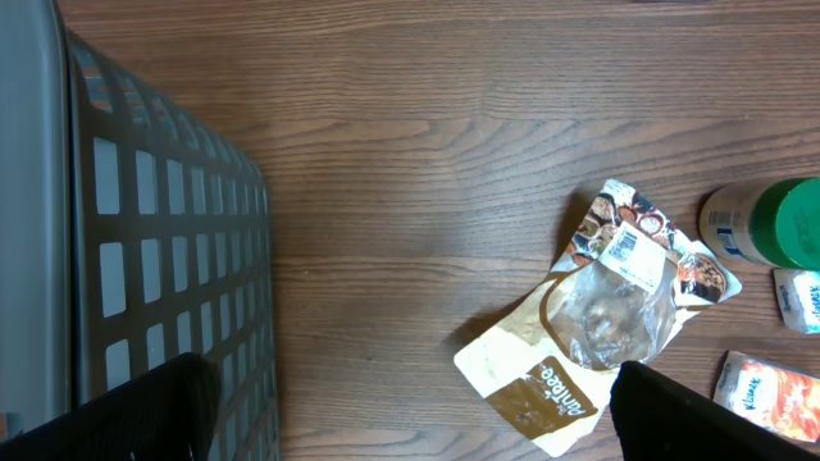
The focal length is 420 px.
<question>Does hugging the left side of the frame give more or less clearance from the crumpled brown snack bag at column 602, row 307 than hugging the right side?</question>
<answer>More.</answer>
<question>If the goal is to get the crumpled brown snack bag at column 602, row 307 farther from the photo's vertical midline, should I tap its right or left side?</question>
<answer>Left.</answer>
